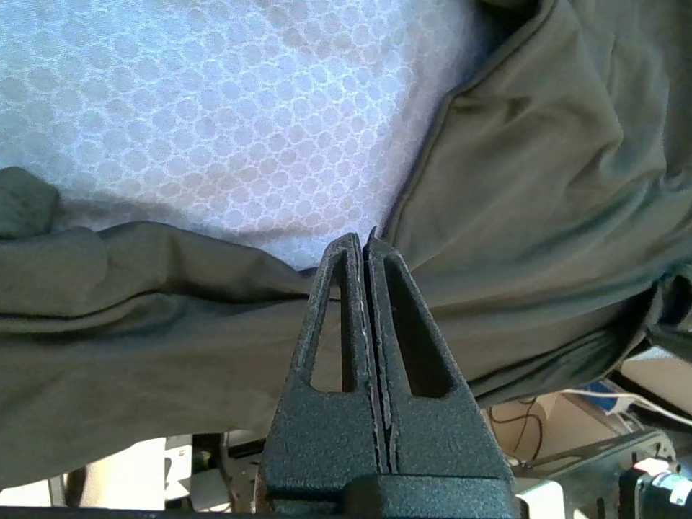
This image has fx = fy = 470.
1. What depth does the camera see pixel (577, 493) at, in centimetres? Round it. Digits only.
50
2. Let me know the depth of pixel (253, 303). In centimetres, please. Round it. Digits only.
18
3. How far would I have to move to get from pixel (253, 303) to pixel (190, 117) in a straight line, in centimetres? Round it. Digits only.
7
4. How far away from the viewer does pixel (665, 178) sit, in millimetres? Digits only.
298
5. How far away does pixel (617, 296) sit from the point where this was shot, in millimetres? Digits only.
309
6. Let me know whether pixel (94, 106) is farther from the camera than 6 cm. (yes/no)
Yes
